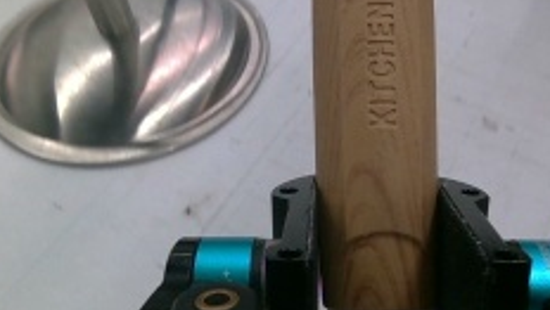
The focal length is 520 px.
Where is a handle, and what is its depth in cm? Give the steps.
Pixel: (375, 60)
Edge pixels: (317, 124), (435, 122)
Size in pixels = sqrt((435 - 317)^2 + (124 - 122)^2) = 118 px
Actual size ≈ 2.0 cm
Depth = focal length * actual size / size in pixels = 520 * 2.0 / 118 = 8.8 cm
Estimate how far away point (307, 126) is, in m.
0.246
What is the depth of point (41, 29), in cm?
27.1
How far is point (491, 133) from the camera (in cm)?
24.6
